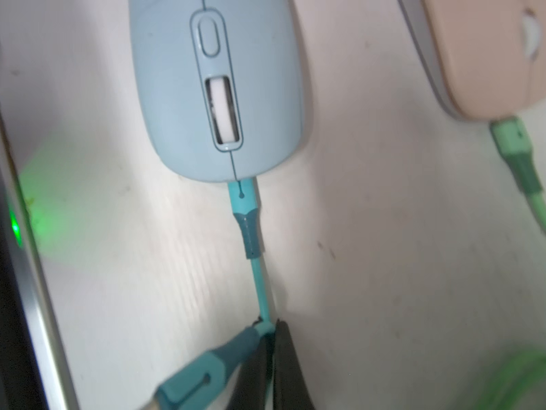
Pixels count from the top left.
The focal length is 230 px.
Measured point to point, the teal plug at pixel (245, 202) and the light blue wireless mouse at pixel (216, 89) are 3.9 cm apart.
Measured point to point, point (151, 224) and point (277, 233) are 5.1 cm apart.
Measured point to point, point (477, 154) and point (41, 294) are 18.8 cm apart.
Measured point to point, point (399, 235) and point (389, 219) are 0.8 cm apart.
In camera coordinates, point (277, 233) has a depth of 9.5 cm.
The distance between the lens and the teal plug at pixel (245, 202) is 9.0 cm.
